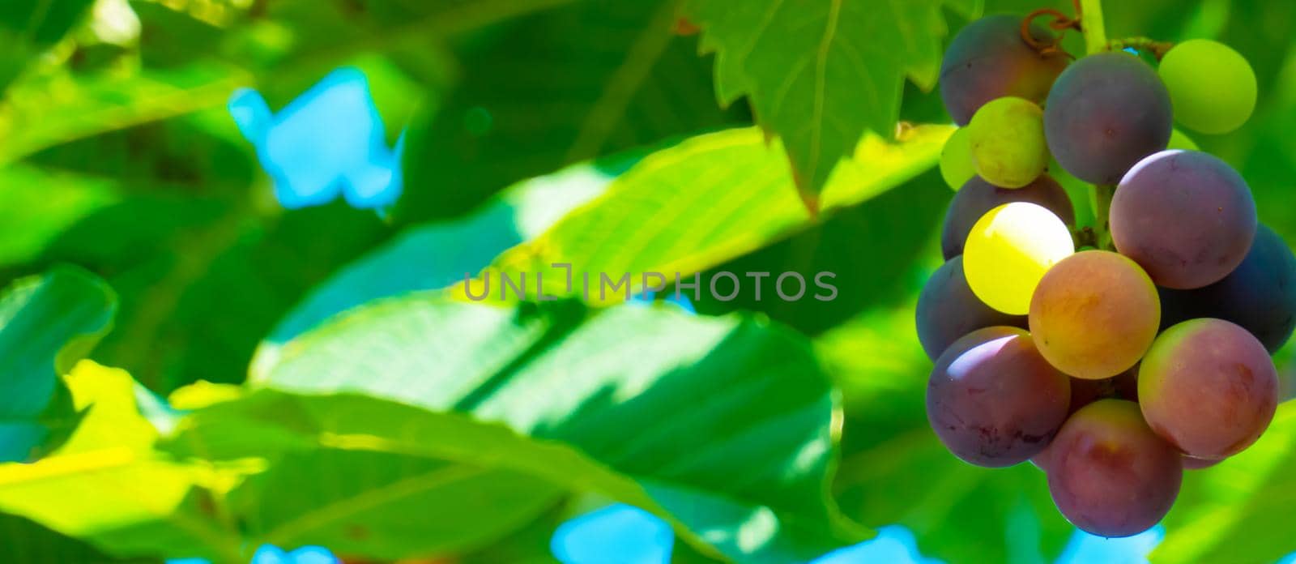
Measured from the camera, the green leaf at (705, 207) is 347 millimetres away.
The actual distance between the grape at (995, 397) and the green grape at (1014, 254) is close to 17 millimetres.
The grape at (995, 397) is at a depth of 232 millimetres.
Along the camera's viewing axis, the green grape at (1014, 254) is 228 millimetres out.
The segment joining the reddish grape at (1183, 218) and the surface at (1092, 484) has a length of 32 millimetres.
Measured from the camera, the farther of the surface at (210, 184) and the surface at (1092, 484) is the surface at (210, 184).
